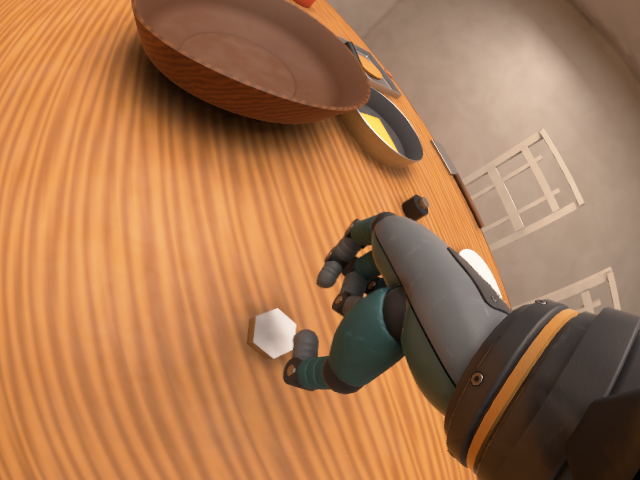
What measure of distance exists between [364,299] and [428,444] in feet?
1.08

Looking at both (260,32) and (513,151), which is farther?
(513,151)

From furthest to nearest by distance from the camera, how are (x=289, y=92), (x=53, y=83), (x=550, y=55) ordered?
(x=550, y=55)
(x=289, y=92)
(x=53, y=83)

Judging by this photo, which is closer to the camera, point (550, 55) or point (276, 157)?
point (276, 157)

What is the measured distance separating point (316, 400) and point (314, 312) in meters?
0.09

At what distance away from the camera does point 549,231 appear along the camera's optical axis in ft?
7.13

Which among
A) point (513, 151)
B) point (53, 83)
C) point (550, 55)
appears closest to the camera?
point (53, 83)

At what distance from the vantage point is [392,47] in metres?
3.19

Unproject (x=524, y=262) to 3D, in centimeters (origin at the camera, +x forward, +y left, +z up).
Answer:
(242.3, -224.1, -24.7)

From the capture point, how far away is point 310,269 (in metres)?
0.29

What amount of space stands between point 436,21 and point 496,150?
195.7 cm

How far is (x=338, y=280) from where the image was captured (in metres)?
0.30

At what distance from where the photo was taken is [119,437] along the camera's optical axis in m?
0.12

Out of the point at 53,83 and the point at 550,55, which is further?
the point at 550,55

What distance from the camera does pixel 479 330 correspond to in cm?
6.7

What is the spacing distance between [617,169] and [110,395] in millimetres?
3446

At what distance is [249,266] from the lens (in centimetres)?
24.7

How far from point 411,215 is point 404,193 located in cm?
5.9

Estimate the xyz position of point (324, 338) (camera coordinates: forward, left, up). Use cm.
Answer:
(26.2, -0.4, -9.8)

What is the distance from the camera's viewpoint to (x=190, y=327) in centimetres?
19.3

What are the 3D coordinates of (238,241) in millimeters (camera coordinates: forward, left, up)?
(251, 77, -1)

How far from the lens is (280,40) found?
42.9cm

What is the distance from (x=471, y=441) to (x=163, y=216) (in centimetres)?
25.3
